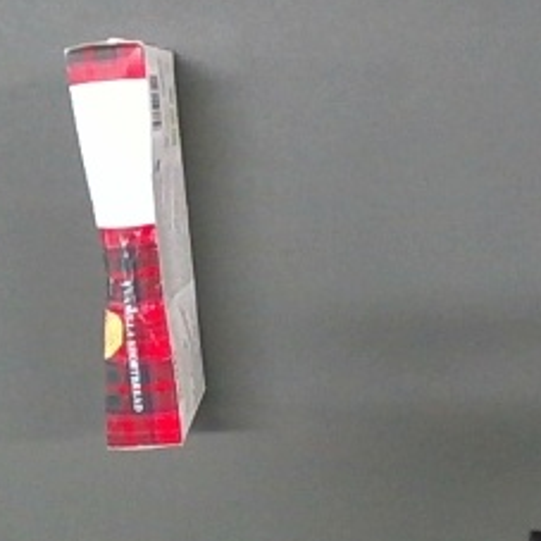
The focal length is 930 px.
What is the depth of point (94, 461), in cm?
57.0
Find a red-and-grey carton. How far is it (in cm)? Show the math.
Location: (137, 246)
Endpoints: (116, 38), (161, 446)
Size in pixels = √((161 − 116)² + (446 − 38)²) = 410 px
Physical size ≈ 21.1 cm
Distance from the camera = focal length × physical size ÷ size in pixels = 930 × 21.1 ÷ 410 = 47.9 cm
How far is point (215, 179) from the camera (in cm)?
54.0
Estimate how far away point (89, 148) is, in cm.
45.8
